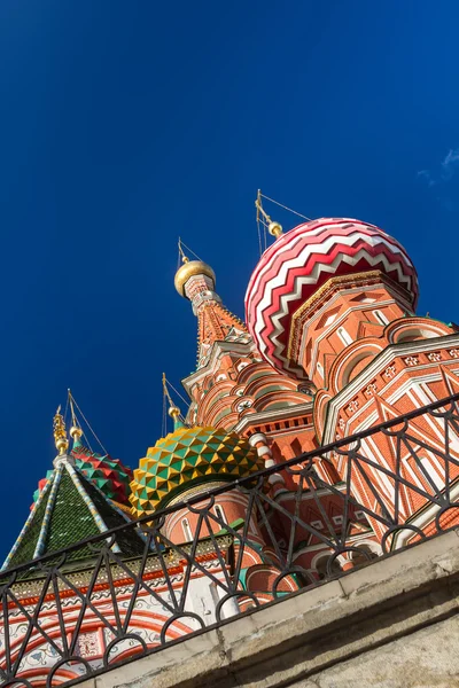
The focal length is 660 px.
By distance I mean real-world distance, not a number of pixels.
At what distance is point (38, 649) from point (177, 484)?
17.5 feet

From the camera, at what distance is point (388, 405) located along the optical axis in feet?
36.8

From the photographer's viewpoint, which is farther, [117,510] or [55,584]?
[117,510]

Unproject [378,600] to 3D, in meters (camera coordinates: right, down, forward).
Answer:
(0.69, 1.19, 3.08)

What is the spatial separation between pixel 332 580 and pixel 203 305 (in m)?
25.6

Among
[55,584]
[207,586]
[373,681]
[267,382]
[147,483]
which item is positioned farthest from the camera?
[267,382]

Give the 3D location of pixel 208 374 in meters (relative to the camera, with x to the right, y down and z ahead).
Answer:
(-0.74, 1.06, 23.17)

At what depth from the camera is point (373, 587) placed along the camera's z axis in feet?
10.3

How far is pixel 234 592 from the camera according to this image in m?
3.58

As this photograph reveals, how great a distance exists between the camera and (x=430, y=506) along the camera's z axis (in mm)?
9109

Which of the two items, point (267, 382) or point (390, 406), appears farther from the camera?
point (267, 382)

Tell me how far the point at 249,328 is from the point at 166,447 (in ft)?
13.1

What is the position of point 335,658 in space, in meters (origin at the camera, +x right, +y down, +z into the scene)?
(0.48, 1.43, 3.03)

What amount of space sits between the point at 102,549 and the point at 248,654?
1332 millimetres

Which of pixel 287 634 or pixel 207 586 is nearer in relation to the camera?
pixel 287 634

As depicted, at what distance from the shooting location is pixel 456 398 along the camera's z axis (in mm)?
4223

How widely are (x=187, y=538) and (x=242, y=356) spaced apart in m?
10.9

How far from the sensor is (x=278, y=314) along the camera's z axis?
15.0 m

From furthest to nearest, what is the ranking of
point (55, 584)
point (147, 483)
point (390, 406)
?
point (147, 483) > point (390, 406) > point (55, 584)

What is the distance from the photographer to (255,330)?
15.6 m

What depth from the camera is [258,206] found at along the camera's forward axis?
2153cm

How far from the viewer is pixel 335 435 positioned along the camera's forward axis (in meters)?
12.2

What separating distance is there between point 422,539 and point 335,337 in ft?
34.2
